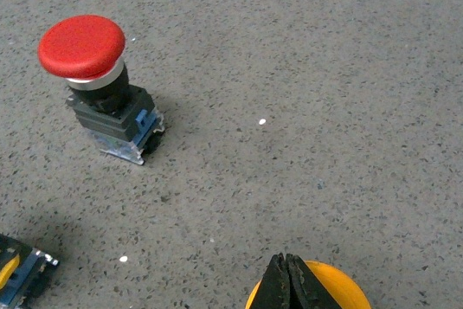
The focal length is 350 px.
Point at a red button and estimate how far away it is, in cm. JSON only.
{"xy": [82, 47], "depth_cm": 15.4}
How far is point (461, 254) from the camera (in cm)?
18.7
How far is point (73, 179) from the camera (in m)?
0.208
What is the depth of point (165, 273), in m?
0.183
